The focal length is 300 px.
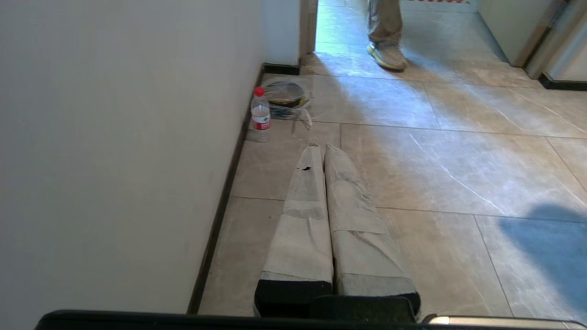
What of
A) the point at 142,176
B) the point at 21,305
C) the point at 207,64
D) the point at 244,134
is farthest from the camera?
the point at 244,134

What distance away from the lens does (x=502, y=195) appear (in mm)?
973

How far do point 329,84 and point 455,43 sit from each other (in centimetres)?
93.5

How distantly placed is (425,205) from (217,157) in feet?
2.156

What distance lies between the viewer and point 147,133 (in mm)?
469

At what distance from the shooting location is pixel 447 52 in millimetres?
1678

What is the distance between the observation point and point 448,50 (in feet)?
5.567

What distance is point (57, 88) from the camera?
0.298 metres

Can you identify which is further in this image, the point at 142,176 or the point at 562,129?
the point at 562,129

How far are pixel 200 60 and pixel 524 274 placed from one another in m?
0.986

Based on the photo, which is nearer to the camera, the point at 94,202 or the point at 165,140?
the point at 94,202

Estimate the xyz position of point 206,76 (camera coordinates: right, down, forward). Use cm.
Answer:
(-20.7, -21.9, 70.3)

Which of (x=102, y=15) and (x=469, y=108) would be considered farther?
(x=469, y=108)

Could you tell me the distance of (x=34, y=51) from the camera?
0.890 feet

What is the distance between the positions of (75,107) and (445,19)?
2.348 meters

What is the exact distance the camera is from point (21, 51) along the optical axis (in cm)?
26.0

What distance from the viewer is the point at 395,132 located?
1185 mm

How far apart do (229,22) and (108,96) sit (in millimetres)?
595

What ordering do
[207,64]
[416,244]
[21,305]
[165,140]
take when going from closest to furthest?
[21,305]
[165,140]
[207,64]
[416,244]

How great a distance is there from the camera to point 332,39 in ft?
5.791

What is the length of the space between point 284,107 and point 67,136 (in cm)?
92.4

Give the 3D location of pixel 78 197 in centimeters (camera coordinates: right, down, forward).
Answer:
(-24.4, 3.3, 33.6)

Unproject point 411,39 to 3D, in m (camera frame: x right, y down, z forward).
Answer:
(0.712, -0.786, 1.799)
